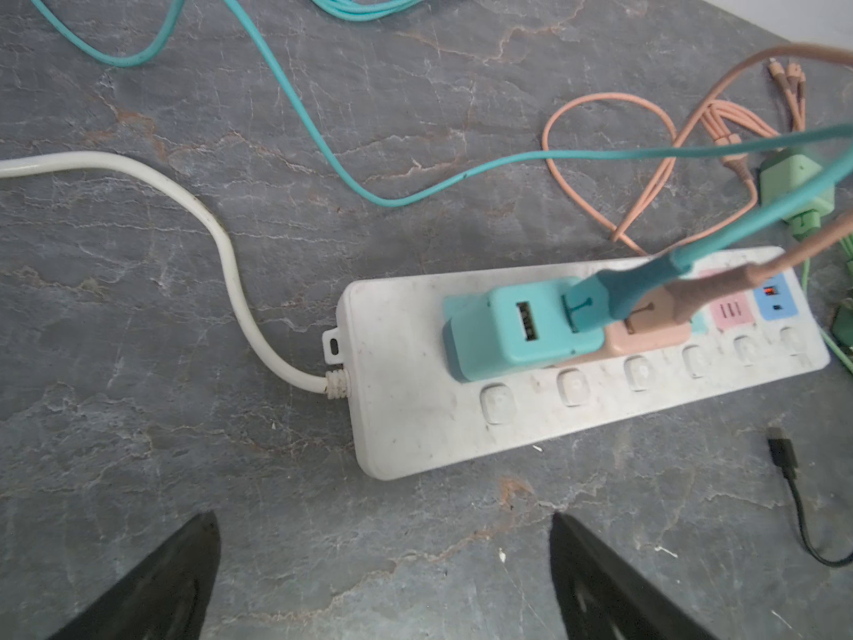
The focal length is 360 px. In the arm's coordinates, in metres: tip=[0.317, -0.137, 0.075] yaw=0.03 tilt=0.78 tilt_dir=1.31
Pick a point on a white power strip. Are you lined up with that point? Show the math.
White power strip: at (428, 421)
Going straight down, the gripper lands at: (341, 485)
Error right in the picture ≈ 0.031 m
Error up in the picture ≈ 0.026 m
Picture right, in the arm's axes = (cos(yaw), sin(yaw)) = (cos(0.03), sin(0.03)) = (1.000, 0.030)
Picture up, in the arm's axes = (-sin(yaw), cos(yaw)) = (-0.030, 1.000)
Move = error right * picture right + error up * picture up = 0.031 * (1.000, 0.030) + 0.026 * (-0.030, 1.000) = (0.030, 0.027) m
Target = tip + move = (0.317, -0.137) + (0.030, 0.027) = (0.347, -0.110) m
Distance to move = sqrt(0.030^2 + 0.027^2) = 0.040 m
Lined up (within 0.02 m)? 0.040 >= 0.02, so no
